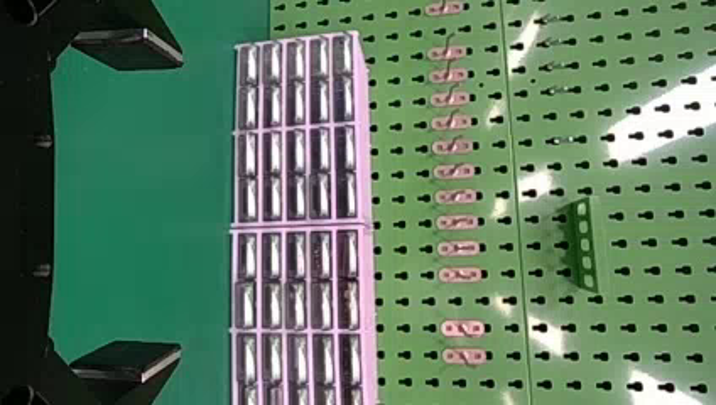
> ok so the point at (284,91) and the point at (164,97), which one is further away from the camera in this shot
point at (284,91)
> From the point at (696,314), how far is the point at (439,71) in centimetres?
63.7
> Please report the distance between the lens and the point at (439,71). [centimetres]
74.3
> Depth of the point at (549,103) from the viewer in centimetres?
70.4
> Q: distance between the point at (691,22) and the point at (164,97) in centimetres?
92.3
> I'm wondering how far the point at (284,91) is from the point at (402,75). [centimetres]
26.6
